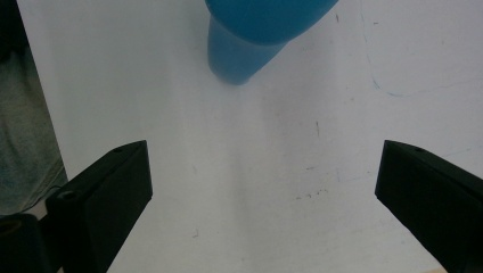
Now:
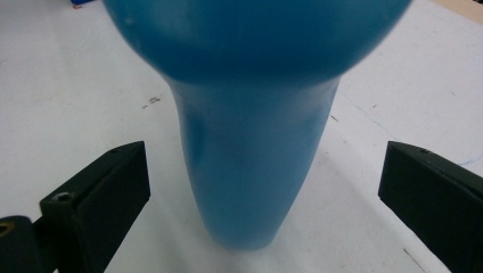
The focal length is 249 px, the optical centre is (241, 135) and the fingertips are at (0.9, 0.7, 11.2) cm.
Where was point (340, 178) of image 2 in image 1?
[310, 65]
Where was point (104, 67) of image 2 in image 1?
out of view
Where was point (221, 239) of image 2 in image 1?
[215, 72]
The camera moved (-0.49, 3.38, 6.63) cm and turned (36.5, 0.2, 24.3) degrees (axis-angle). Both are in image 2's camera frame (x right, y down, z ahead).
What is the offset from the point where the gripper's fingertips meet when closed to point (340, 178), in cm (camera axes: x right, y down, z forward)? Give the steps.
Same point in image 1: (310, 65)
Lens distortion: small
Corrected for the turn = (310, 65) rotated by (-36.5, -0.2, -24.3) degrees = (308, 202)
Disparity in x = 308 − 340 = -32 px
Pixels from centre = 308 − 241 = 67 px
Depth = (focal length × move right − pixels from centre × move ahead) ÷ disparity = (249 × (-0.49) − 67 × 6.63) ÷ (-32) = (-122.01 − 444.21) ÷ (-32) = -566.22 ÷ (-32) = 17.7 cm
Right of the camera = (x − centre x) × depth ÷ focal length = (340 − 241) × 17.7 ÷ 249 = 7.0 cm
Down from the camera = (y − centre y) × depth ÷ focal length = (178 − 135) × 17.7 ÷ 249 = 3.1 cm
Offset = (right, down, depth) − fingertips = (7.0, 3.1, 17.7) − (0.9, 0.7, 11.2) = (6.1, 2.4, 6.5) cm
If I closed now, would that point be between the fingertips? no
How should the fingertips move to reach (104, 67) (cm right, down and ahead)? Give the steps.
Same point in image 1: out of view, so can't triangulate
Estimated depth ≈ 23.4 cm
Right of the camera ≈ -13.0 cm
Down from the camera ≈ -6.5 cm
Offset = (right, down, depth) − fingertips = (-13.0, -6.5, 23.4) − (0.9, 0.7, 11.2) = (-13.9, -7.2, 12.2) cm
If I closed now, would that point be between the fingertips? no
